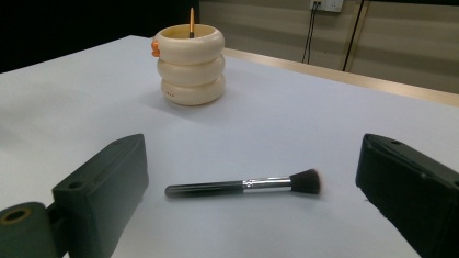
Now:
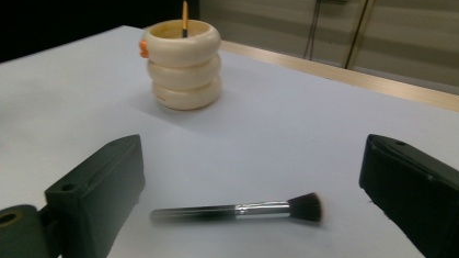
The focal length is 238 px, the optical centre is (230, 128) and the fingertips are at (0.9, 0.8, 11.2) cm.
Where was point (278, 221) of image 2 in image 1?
[280, 194]
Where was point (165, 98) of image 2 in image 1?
[174, 94]
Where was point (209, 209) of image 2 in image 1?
[219, 184]
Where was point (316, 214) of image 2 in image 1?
[315, 187]
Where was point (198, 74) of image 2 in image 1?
[204, 71]
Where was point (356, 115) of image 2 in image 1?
[354, 109]
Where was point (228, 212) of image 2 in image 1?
[236, 187]
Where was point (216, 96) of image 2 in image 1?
[220, 93]
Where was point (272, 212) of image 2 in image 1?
[275, 186]
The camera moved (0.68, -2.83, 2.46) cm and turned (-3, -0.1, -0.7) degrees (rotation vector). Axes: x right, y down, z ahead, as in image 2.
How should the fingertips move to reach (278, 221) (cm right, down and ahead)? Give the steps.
Match in image 1: (280, 194)
Lens distortion: small
Without the rotation = (280, 194) rotated by (3, 0.1, 0.7) degrees = (279, 181)
Disparity in y = 181 - 221 = -40 px
Pixels from centre = 181 - 128 = 53 px
Depth = (focal length * move down - pixels from centre * move ahead) / disparity = (238 * (-2.83) - 53 * 2.46) / (-40) = (-673.54 - 130.38) / (-40) = -803.92 / (-40) = 20.1 cm
Right of the camera = (x - centre x) * depth / focal length = (278 - 230) * 20.1 / 238 = 4.1 cm
Down from the camera = (y - centre y) * depth / focal length = (221 - 128) * 20.1 / 238 = 7.9 cm
From the fingertips = (right, down, depth) - fingertips = (4.1, 7.9, 20.1) - (0.9, 0.8, 11.2) = (3.2, 7.1, 8.9) cm
If I closed now, would that point be between the fingertips? no
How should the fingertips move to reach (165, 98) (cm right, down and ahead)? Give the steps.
Match in image 1: (174, 94)
Lens distortion: small
Without the rotation = (174, 94) rotated by (3, 0.1, 0.7) degrees = (174, 81)
Disparity in y = 81 - 98 = -17 px
Pixels from centre = 81 - 128 = -47 px
Depth = (focal length * move down - pixels from centre * move ahead) / disparity = (238 * (-2.83) - (-47) * 2.46) / (-17) = (-673.54 - (-115.62)) / (-17) = -557.92 / (-17) = 32.8 cm
Right of the camera = (x - centre x) * depth / focal length = (165 - 230) * 32.8 / 238 = -9.0 cm
Down from the camera = (y - centre y) * depth / focal length = (98 - 128) * 32.8 / 238 = -4.1 cm
From the fingertips = (right, down, depth) - fingertips = (-9.0, -4.1, 32.8) - (0.9, 0.8, 11.2) = (-9.9, -4.9, 21.6) cm
If I closed now, would that point be between the fingertips? no
